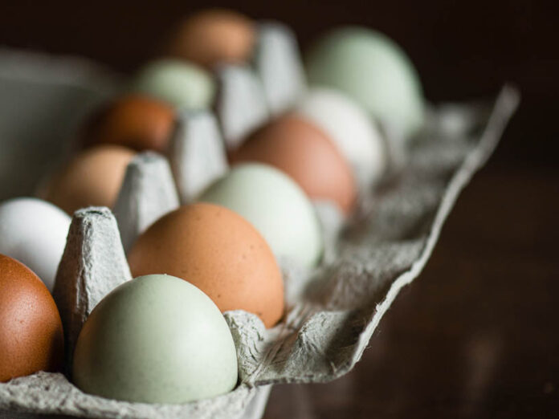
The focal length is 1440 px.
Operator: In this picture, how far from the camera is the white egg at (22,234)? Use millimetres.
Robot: Approx. 471 millimetres
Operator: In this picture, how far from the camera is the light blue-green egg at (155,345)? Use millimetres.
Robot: Approx. 410 millimetres
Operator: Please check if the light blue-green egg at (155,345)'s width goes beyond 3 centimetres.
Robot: Yes
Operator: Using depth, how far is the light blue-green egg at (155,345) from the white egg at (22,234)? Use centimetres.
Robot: Approx. 8.1 centimetres
